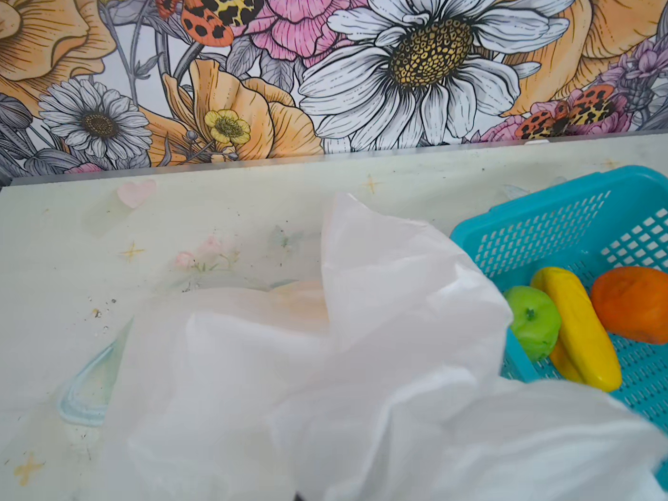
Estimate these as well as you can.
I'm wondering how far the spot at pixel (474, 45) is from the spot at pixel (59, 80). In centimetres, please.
51.2 cm.
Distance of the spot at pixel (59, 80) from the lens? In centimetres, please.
39.0 cm.
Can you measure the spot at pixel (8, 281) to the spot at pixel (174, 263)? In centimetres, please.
19.6 cm.
